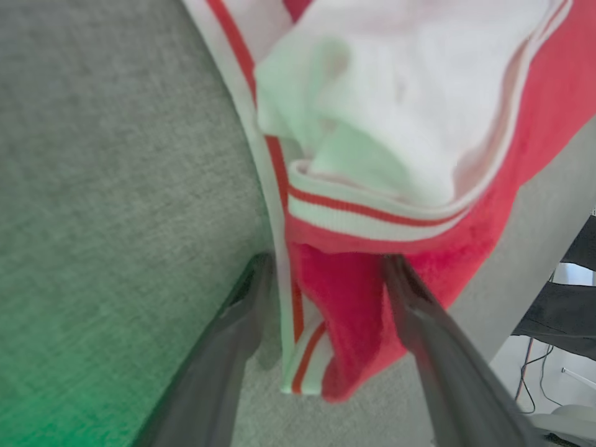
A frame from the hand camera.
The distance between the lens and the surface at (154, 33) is 7.2 centimetres.
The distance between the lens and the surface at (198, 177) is 8.1 centimetres.
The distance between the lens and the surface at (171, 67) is 7.4 centimetres.
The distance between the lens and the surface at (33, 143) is 6.6 centimetres.
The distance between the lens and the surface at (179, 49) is 7.5 centimetres.
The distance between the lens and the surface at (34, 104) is 6.5 centimetres.
